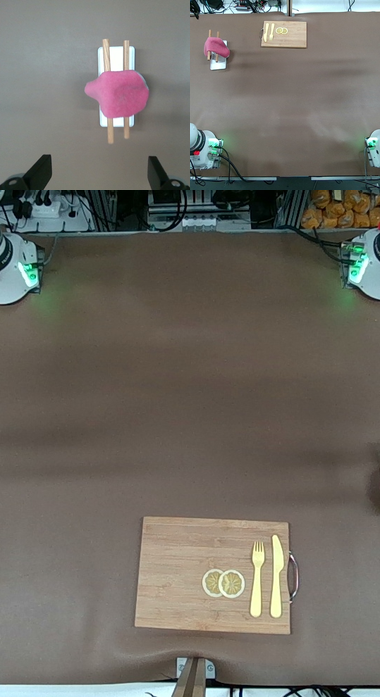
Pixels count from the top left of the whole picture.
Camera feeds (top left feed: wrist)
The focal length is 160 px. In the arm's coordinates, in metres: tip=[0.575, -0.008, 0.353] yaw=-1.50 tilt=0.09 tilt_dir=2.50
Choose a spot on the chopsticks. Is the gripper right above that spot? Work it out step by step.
Chopsticks: pixel (110, 130)
Where the gripper would land: (111, 115)
Error right in the picture ~ -0.004 m
Error up in the picture ~ -0.040 m
Picture right, in the arm's axes = (cos(yaw), sin(yaw)) = (cos(-1.50), sin(-1.50)) = (0.071, -0.997)
Picture up, in the arm's axes = (-sin(yaw), cos(yaw)) = (0.997, 0.071)
Move = error right * picture right + error up * picture up = -0.004 * (0.071, -0.997) + (-0.040) * (0.997, 0.071) = (-0.040, 0.001) m
Goal = tip + move = (0.575, -0.008) + (-0.040, 0.001) = (0.535, -0.007) m
Length of the move = sqrt((-0.040)**2 + 0.001**2) = 0.040 m
Lined up (within 0.02 m)? 0.040 >= 0.02, so no
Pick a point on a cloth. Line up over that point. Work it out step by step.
Cloth: pixel (118, 98)
Where the gripper would land: (111, 115)
Error right in the picture ~ 0.018 m
Error up in the picture ~ 0.039 m
Picture right, in the arm's axes = (cos(yaw), sin(yaw)) = (cos(-1.50), sin(-1.50)) = (0.071, -0.997)
Picture up, in the arm's axes = (-sin(yaw), cos(yaw)) = (0.997, 0.071)
Move = error right * picture right + error up * picture up = 0.018 * (0.071, -0.997) + 0.039 * (0.997, 0.071) = (0.040, -0.015) m
Goal = tip + move = (0.575, -0.008) + (0.040, -0.015) = (0.615, -0.023) m
Length of the move = sqrt(0.040**2 + (-0.015)**2) = 0.043 m
Lined up before the move (within 0.02 m)? 0.043 >= 0.02, so no
